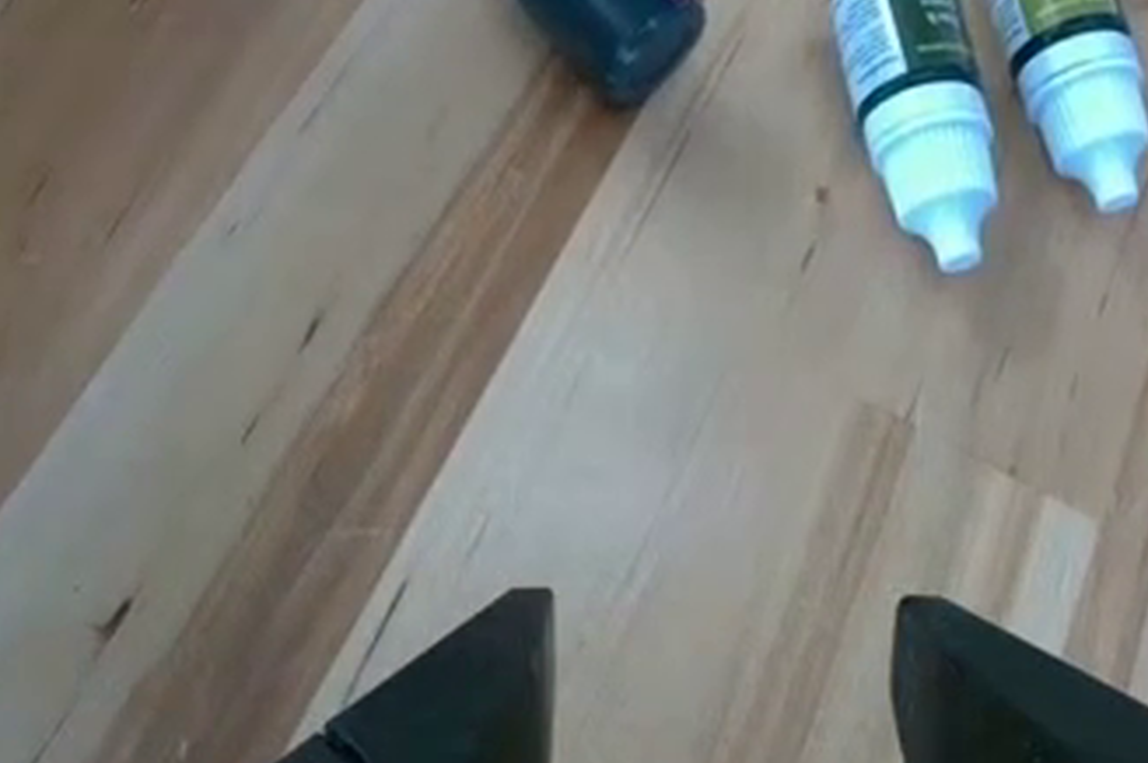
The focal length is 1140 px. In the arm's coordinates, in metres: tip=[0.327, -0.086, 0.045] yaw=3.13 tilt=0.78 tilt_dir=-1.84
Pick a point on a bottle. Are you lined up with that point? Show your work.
Bottle: at (614, 8)
Where the gripper would land if lowered straight down: (644, 722)
Gap right in the image ≈ -0.010 m
Gap up in the image ≈ 0.097 m
Image right, in the arm's axes = (cos(yaw), sin(yaw)) = (cos(3.13), sin(3.13)) = (-1.000, 0.012)
Image up, in the arm's axes = (-sin(yaw), cos(yaw)) = (-0.012, -1.000)
Move = gap right · image right + gap up · image up = -0.010 · (-1.000, 0.012) + 0.097 · (-0.012, -1.000) = (0.009, -0.097) m
Target = tip + move = (0.327, -0.086) + (0.009, -0.097) = (0.336, -0.183) m
Length of the move = √(0.009² + (-0.097)²) = 0.097 m
Lined up (within 0.02 m)? 0.097 ≥ 0.02, so no
